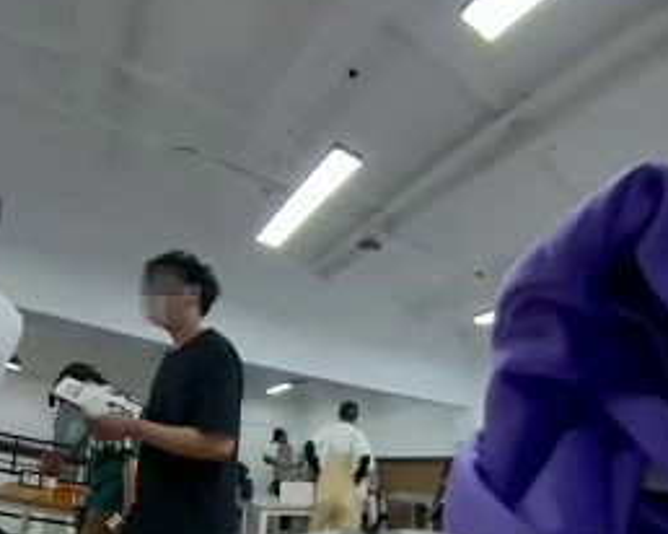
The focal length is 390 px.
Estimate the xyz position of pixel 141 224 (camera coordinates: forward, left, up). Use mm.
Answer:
(3676, 1882, 455)

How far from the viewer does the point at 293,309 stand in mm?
4215

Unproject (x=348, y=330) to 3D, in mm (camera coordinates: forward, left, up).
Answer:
(4475, -164, -733)

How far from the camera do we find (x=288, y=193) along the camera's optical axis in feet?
8.703

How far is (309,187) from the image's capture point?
7.942ft

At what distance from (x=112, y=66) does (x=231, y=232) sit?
1.990 m

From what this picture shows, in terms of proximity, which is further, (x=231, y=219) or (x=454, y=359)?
(x=454, y=359)

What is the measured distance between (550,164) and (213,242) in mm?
3215

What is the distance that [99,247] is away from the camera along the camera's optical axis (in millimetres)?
3389

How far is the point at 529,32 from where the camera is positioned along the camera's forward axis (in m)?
2.099

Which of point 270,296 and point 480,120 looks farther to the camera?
point 270,296

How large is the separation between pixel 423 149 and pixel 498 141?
587 millimetres

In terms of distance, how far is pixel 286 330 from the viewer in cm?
407.3

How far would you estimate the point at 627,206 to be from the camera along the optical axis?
0.121m

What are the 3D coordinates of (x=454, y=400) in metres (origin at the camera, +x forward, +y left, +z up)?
(4.981, -1.660, -1.810)

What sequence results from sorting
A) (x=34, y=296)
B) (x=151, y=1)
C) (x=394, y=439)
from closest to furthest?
(x=151, y=1)
(x=34, y=296)
(x=394, y=439)

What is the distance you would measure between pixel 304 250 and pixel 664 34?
3636 millimetres

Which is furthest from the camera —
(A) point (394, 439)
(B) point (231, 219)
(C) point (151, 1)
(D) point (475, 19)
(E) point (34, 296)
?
(A) point (394, 439)

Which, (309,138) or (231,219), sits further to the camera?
(231,219)

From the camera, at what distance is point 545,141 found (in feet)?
8.160

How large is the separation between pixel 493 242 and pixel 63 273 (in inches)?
160.17

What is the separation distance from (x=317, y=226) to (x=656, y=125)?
3.064 m

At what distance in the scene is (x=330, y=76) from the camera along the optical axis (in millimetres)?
2635
